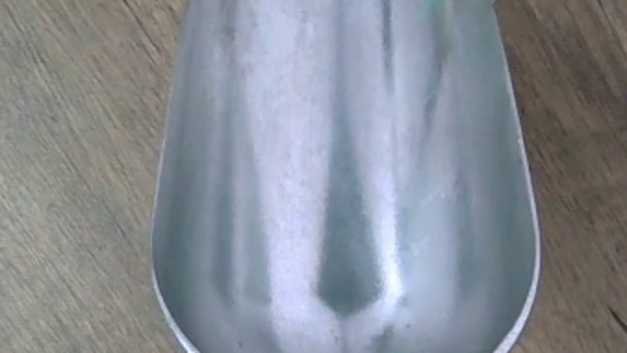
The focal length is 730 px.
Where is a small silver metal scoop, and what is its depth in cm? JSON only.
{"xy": [345, 223], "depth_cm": 10.1}
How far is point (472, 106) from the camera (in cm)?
11.0
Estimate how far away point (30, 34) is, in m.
0.220
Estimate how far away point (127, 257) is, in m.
0.227
